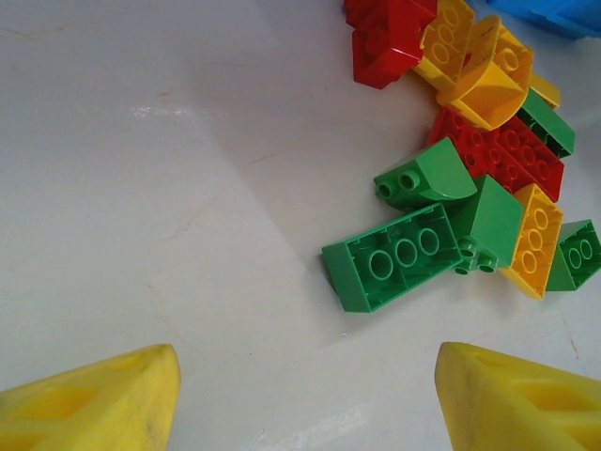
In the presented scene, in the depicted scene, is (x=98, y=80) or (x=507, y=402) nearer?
(x=507, y=402)

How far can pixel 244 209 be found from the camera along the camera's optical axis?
0.159 metres

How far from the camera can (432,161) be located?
0.173m

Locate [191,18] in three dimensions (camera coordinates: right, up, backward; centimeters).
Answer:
(-4.9, 9.3, -16.5)

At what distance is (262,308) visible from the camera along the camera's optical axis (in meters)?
0.154

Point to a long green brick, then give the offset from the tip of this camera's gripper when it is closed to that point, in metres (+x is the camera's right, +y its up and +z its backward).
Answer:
(394, 258), offset (0.040, 0.020, -0.071)

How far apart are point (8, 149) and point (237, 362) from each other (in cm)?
11.1

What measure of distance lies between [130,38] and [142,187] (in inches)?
2.50

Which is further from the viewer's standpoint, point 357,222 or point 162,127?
point 357,222

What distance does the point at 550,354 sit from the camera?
0.773ft

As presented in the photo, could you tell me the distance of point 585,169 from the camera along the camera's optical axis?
30.2 centimetres

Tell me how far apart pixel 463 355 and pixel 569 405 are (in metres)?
0.020

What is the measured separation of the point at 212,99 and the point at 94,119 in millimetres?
48

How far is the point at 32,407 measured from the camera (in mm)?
65

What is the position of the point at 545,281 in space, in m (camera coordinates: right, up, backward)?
(0.140, -0.032, -0.209)

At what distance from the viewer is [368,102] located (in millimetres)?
204

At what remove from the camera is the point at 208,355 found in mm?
141

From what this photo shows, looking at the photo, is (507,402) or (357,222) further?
(357,222)
